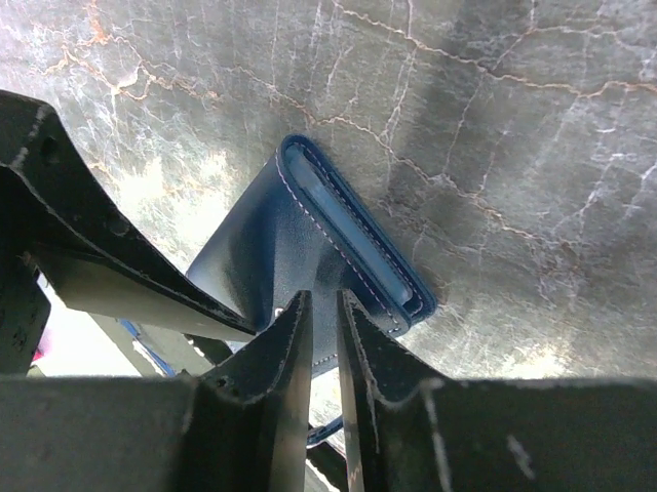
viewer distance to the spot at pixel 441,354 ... 15.2 centimetres
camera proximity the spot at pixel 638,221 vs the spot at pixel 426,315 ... the spot at pixel 638,221
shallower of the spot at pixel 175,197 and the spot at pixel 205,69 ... the spot at pixel 205,69
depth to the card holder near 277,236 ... 16.0 centimetres
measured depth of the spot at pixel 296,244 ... 15.6 centimetres
